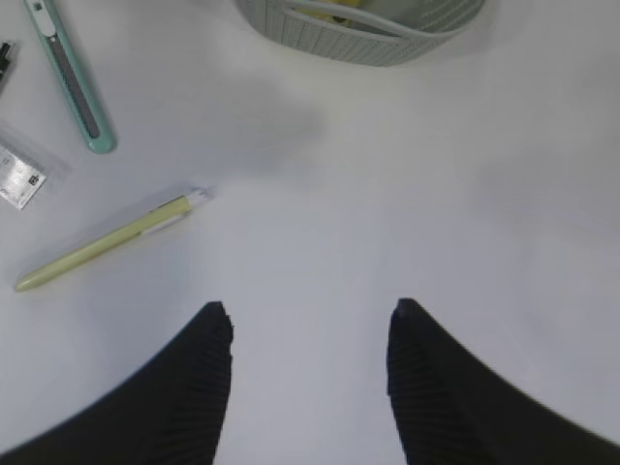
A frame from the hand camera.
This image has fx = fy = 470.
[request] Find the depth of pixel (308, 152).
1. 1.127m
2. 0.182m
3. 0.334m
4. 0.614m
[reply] 3.
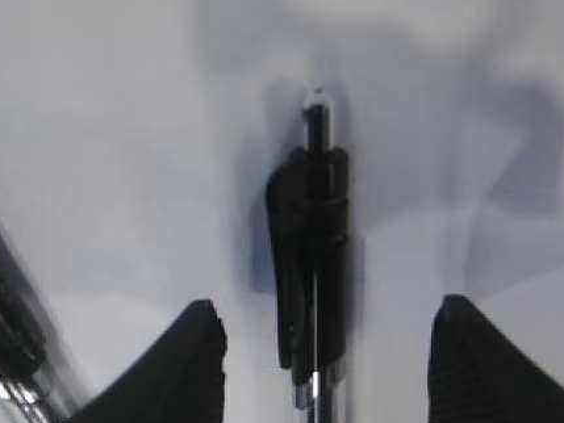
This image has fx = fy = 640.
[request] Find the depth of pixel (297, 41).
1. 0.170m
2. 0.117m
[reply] 2.
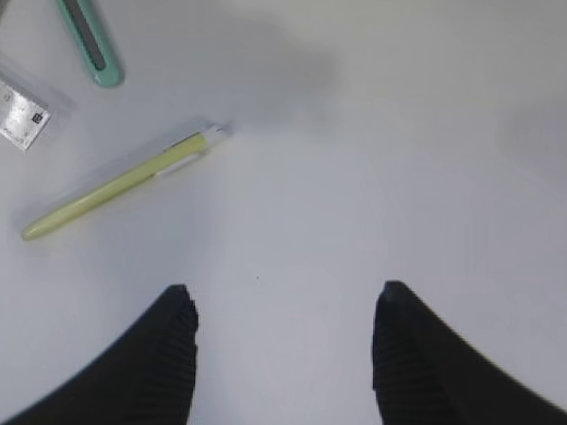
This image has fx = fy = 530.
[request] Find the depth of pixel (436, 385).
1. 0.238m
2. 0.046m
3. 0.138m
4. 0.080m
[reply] 4.
